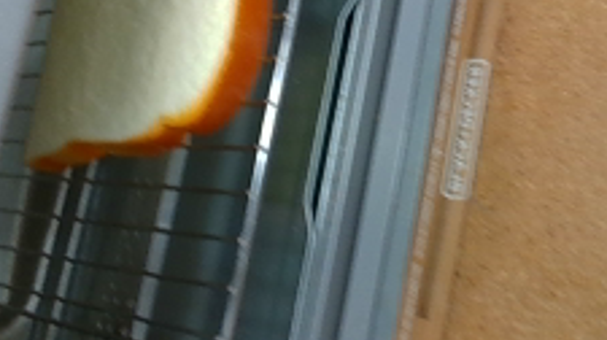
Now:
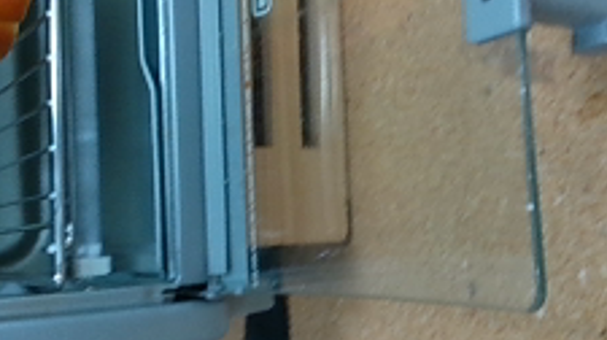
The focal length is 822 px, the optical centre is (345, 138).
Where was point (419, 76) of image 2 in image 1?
[562, 287]
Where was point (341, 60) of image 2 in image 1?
[460, 233]
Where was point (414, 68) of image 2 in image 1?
[557, 277]
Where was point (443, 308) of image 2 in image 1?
out of view
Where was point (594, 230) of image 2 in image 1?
out of view
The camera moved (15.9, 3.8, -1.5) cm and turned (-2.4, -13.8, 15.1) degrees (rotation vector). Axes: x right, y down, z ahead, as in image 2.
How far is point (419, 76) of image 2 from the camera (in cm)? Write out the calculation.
Match in image 1: (562, 287)
Lens distortion: small
Corrected for the turn = (562, 287) rotated by (2.4, 13.8, -15.1) degrees = (820, 170)
Parallax in x = 820 − 419 = 401 px
Pixels from centre = 820 − 345 = 475 px
Depth = (focal length × move right − pixels from centre × move ahead) / parallax = (822 × 15.9 − 475 × (-1.5)) / 401 = (13069.8 − (-712.5)) / 401 = 13782.3 / 401 = 34.4 cm
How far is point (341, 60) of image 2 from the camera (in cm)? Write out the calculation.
Match in image 1: (460, 233)
Lens distortion: small
Corrected for the turn = (460, 233) rotated by (2.4, 13.8, -15.1) degrees = (688, 141)
Parallax in x = 688 − 341 = 347 px
Pixels from centre = 688 − 345 = 343 px
Depth = (focal length × move right − pixels from centre × move ahead) / parallax = (822 × 15.9 − 343 × (-1.5)) / 347 = (13069.8 − (-514.5)) / 347 = 13584.3 / 347 = 39.1 cm
